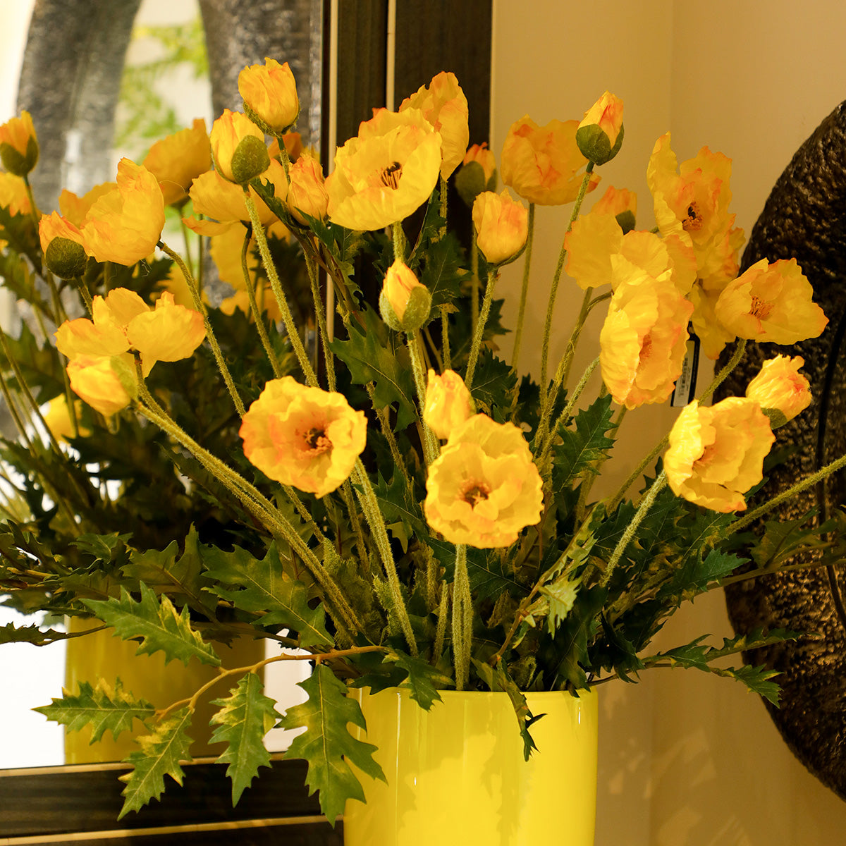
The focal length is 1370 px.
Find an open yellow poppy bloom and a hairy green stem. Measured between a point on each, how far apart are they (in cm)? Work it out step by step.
Open yellow poppy bloom: pixel (483, 486), depth ≈ 85.7 cm
Hairy green stem: pixel (558, 278), depth ≈ 115.0 cm
Difference across the image ≈ 17.7 cm
Depth difference = 115.0 - 85.7 = 29.3 cm
Distance = √(difference across the image² + depth difference²) = √(17.7² + 29.3²) = 34.2 cm
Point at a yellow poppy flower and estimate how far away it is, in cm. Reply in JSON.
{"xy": [697, 206], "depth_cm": 110.5}
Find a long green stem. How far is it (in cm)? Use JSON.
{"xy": [250, 503], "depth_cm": 100.1}
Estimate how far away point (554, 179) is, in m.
1.165
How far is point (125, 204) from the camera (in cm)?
100.3
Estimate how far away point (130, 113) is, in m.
1.328
